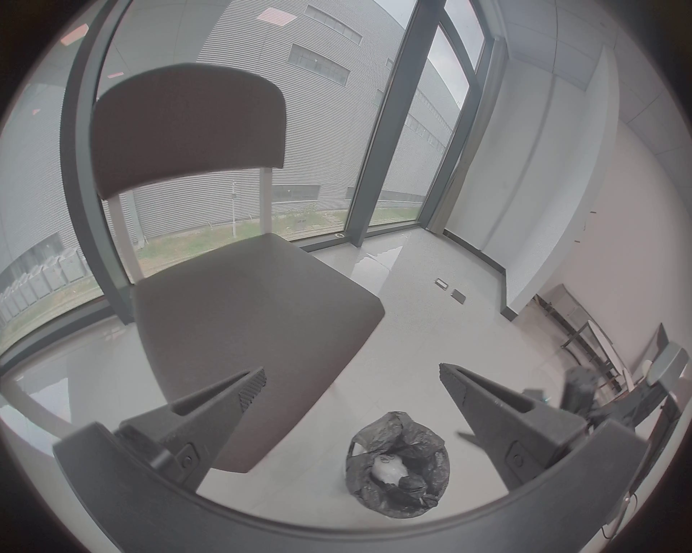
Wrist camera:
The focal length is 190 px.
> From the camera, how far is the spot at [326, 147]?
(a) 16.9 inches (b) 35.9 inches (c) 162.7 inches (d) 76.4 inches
b
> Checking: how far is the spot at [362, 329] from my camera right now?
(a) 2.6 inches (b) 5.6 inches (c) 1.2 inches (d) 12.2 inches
d
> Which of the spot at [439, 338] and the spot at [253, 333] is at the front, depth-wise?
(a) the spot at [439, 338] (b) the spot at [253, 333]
b
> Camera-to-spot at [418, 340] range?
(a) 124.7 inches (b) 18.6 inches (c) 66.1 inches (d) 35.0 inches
d
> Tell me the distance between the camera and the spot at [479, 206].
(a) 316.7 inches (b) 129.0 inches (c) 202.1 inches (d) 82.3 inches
d
